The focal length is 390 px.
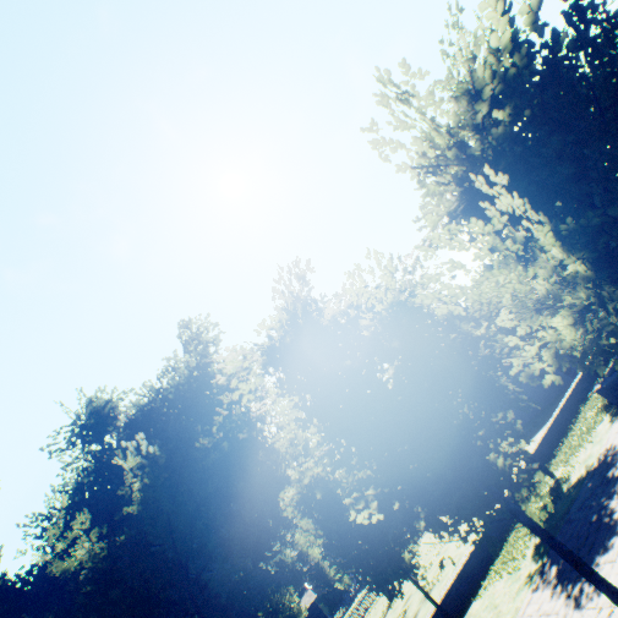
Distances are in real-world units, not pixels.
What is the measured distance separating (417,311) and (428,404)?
1.66 m

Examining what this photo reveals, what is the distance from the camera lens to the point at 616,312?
3.19 meters

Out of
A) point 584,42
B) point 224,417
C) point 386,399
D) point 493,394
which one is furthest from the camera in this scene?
point 224,417

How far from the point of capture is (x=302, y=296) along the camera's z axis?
9.22 metres

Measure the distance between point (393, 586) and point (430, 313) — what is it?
11215mm

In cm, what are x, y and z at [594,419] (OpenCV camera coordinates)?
(1210, 468, 1650)

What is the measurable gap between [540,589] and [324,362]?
354 inches

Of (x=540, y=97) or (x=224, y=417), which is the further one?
(x=224, y=417)

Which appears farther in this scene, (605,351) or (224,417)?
(224,417)

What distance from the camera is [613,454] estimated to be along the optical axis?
40.4 ft

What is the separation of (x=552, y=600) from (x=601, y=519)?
7.91 ft

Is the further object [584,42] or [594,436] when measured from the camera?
[594,436]

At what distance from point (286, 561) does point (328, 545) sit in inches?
3025

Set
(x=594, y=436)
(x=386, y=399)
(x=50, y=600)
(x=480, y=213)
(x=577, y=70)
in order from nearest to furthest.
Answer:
(x=577, y=70)
(x=480, y=213)
(x=386, y=399)
(x=594, y=436)
(x=50, y=600)

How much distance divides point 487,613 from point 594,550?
5.04m

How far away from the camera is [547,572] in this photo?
10802mm

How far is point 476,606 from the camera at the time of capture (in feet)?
45.2

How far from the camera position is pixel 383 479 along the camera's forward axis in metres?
7.90

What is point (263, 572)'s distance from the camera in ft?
225

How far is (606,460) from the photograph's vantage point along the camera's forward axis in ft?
41.0

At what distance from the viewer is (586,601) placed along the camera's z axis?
27.2ft

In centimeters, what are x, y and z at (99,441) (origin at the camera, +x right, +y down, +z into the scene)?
(-2298, 1454, 4361)

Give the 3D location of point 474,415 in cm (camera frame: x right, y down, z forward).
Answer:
(289, 186, 683)
